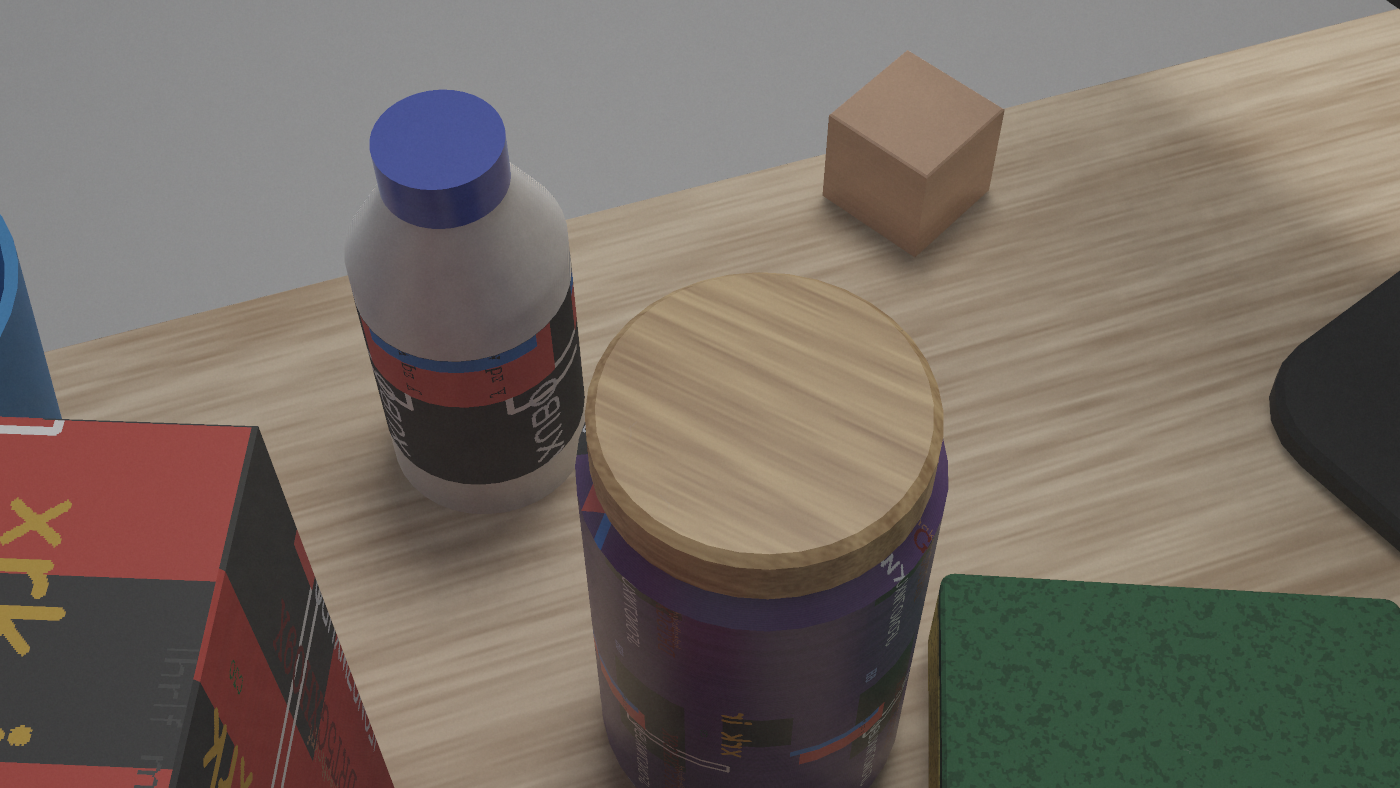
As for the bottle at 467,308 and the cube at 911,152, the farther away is the cube.
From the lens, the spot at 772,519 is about 32 cm away.
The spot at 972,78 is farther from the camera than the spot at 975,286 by 102 cm.
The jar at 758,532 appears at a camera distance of 31 cm.
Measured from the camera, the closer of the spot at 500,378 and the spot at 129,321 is the spot at 500,378.
